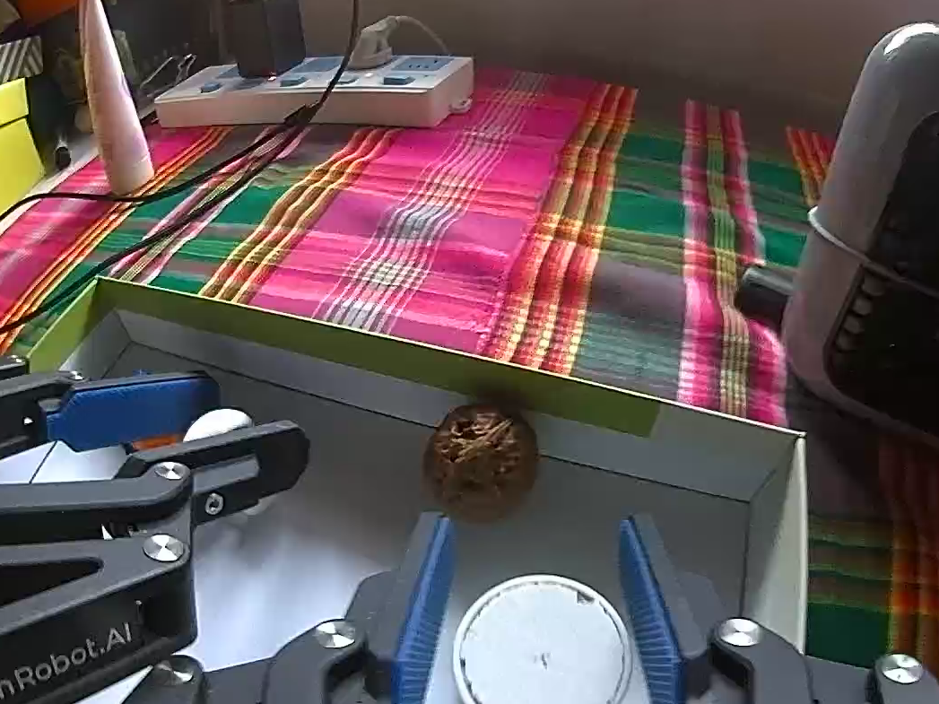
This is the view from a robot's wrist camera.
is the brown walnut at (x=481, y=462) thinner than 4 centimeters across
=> yes
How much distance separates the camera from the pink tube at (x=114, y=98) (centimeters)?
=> roughly 22 centimeters
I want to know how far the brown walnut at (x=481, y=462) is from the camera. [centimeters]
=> roughly 13 centimeters
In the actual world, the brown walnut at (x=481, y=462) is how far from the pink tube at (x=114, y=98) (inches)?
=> roughly 12 inches
